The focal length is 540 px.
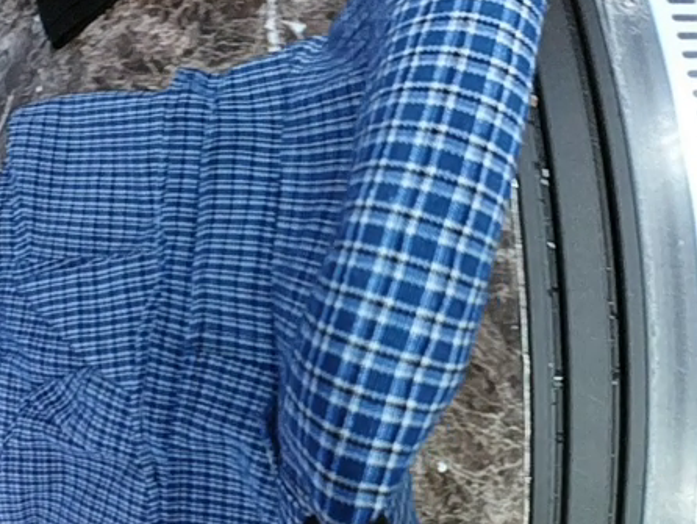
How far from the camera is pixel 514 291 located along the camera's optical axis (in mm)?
239

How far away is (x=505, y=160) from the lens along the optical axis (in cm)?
8.1

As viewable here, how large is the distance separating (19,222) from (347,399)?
27.3 centimetres

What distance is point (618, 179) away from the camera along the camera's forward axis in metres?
0.231

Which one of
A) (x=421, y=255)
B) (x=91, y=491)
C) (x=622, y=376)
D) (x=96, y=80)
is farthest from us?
(x=96, y=80)

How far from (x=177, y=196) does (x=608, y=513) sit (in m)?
0.265

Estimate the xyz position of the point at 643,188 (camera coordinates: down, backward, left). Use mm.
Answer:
(-34, -226, -140)

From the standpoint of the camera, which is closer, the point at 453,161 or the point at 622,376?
the point at 453,161

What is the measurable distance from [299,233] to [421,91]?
0.158 meters

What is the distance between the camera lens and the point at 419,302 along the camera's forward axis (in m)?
0.079

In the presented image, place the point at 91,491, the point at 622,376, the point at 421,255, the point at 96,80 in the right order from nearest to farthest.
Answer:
1. the point at 421,255
2. the point at 622,376
3. the point at 91,491
4. the point at 96,80

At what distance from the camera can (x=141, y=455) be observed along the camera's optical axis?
0.826 feet

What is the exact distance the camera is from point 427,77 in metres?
0.082

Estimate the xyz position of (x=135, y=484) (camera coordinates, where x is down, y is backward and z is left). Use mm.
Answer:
(118, -252, 112)

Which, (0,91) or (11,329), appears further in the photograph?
(0,91)

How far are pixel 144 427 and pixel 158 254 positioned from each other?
3.52 inches

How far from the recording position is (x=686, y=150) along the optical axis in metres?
0.223

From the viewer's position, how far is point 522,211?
0.790ft

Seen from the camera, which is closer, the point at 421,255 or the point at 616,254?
the point at 421,255

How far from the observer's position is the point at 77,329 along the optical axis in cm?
25.9

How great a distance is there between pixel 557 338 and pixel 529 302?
22 mm

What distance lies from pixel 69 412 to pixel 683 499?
1.058ft

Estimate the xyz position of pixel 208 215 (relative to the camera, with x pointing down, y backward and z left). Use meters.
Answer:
(-0.022, -0.251, 0.067)
